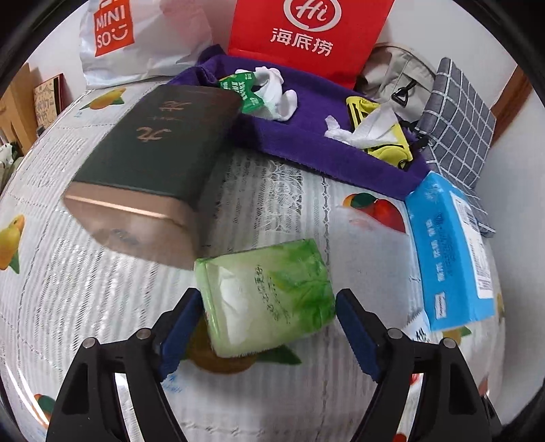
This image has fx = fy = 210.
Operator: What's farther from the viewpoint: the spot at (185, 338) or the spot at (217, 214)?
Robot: The spot at (217, 214).
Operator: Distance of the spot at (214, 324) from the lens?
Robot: 9.4 centimetres.
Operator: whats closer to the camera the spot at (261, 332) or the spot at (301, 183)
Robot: The spot at (261, 332).
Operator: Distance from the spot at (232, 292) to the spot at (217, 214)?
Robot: 6.9 centimetres.
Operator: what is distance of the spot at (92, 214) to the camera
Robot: 7.5 centimetres.
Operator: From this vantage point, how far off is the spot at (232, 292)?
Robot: 10.0 centimetres.
